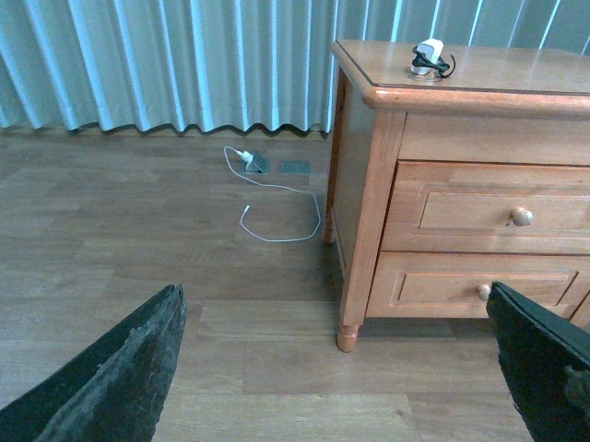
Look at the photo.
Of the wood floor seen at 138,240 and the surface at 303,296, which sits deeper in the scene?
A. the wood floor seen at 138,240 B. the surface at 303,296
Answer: A. the wood floor seen at 138,240
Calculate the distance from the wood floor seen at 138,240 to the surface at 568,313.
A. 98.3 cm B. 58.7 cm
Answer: A. 98.3 cm
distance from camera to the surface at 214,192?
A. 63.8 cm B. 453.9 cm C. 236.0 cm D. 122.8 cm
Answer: D. 122.8 cm
